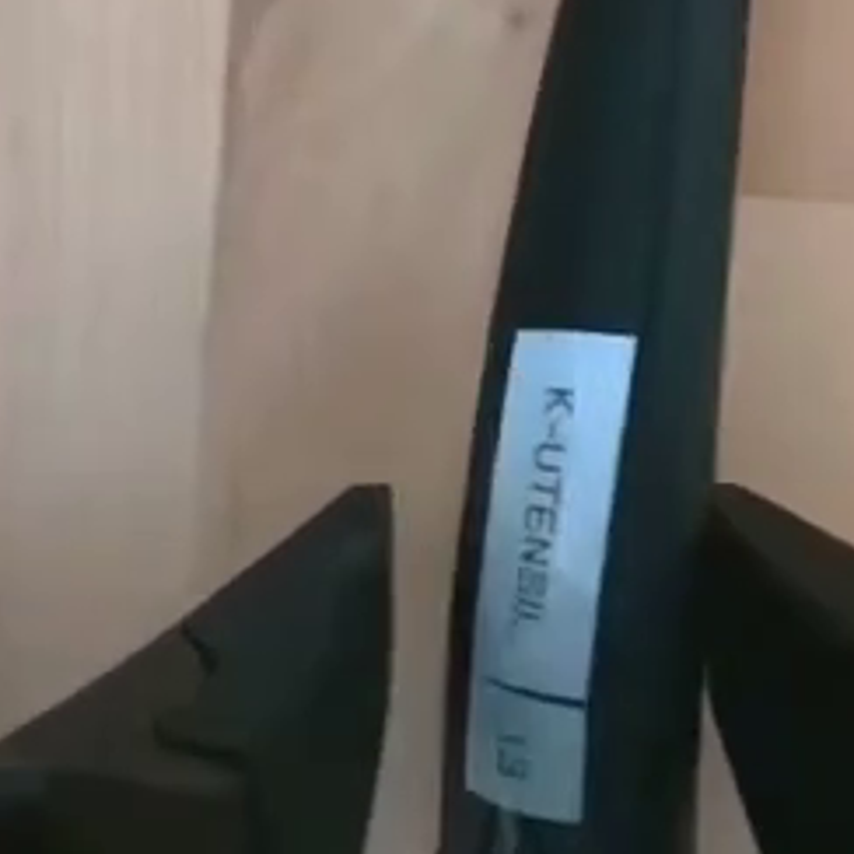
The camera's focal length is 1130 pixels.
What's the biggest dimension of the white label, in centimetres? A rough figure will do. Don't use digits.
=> four centimetres
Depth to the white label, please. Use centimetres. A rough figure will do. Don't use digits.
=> nine centimetres
